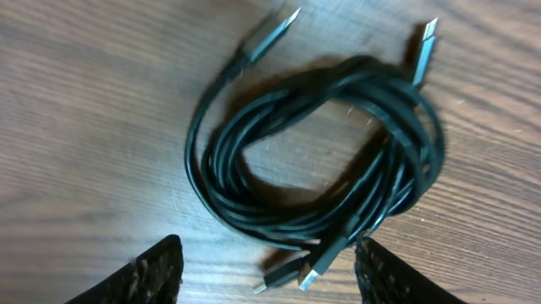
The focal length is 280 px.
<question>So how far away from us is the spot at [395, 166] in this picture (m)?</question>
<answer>0.141 m or so.</answer>
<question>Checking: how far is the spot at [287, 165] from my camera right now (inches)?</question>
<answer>Around 6.1 in.</answer>
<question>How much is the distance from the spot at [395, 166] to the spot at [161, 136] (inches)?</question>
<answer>Estimated: 4.8 in.</answer>
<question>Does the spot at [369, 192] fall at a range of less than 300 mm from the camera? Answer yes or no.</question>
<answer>Yes.</answer>
